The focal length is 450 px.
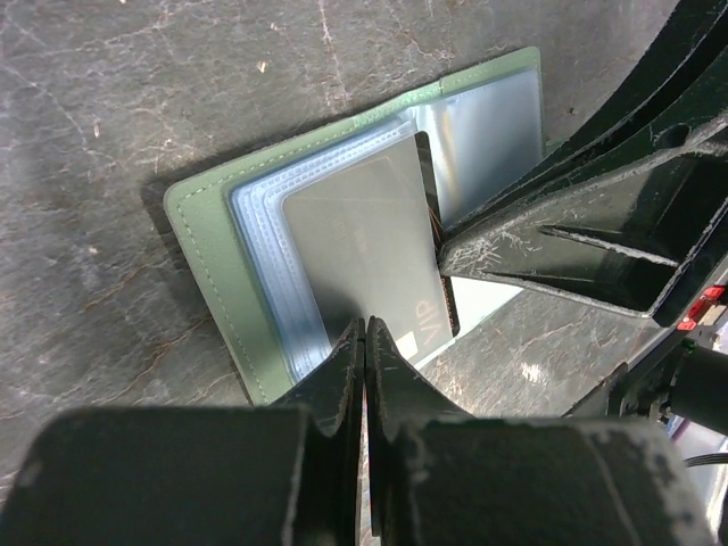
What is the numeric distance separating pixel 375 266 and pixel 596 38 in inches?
6.48

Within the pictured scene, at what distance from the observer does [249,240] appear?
0.122 m

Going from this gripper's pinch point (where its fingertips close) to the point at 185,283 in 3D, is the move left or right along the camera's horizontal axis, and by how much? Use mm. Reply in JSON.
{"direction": "left", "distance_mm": 48}

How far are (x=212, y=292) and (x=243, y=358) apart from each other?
0.023 metres

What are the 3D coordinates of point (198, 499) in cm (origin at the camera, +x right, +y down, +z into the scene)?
(-1.2, 1.5, 3.0)

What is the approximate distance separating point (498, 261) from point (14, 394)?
0.144m

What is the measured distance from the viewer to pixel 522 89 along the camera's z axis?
181 millimetres

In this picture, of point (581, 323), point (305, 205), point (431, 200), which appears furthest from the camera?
point (581, 323)

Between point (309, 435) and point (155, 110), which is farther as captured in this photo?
point (155, 110)

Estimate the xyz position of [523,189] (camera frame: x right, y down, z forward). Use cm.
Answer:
(5.4, -3.0, 15.6)

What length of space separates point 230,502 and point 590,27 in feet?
0.809

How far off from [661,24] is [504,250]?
0.642 feet

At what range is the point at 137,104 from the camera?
0.104 m

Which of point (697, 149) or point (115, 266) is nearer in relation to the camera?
point (115, 266)

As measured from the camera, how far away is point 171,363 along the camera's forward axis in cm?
12.3

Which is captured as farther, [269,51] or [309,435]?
[269,51]

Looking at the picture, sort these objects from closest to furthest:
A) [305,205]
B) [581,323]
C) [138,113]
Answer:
[138,113], [305,205], [581,323]

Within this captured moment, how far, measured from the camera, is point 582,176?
14.5cm

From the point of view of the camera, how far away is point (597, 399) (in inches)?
12.44

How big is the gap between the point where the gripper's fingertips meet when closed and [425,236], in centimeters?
4.2

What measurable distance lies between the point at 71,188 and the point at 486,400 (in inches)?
7.85

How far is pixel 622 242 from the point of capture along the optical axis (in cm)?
15.3

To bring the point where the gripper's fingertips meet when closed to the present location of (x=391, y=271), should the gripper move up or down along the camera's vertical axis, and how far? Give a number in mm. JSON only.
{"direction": "up", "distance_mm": 21}

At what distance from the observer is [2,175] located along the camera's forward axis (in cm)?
9.2

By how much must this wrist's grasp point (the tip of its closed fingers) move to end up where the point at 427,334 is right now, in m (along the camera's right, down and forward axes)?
(0.024, 0.004, 0.026)

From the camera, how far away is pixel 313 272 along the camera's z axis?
136mm

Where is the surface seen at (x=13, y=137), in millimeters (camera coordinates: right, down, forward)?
(-74, -28, 92)
